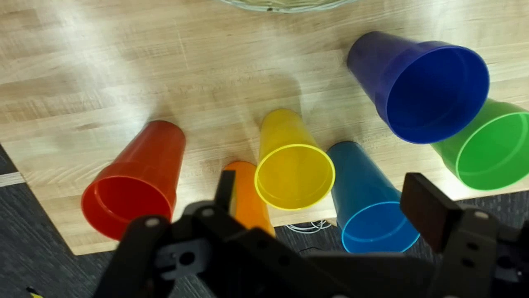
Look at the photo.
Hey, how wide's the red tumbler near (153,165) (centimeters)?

8.6cm

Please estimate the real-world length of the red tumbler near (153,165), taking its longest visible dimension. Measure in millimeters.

147mm

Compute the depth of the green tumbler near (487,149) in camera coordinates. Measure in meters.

0.339m

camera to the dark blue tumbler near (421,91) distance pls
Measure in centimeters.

31.8cm

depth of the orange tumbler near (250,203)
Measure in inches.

14.4in

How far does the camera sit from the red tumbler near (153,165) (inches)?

12.9in

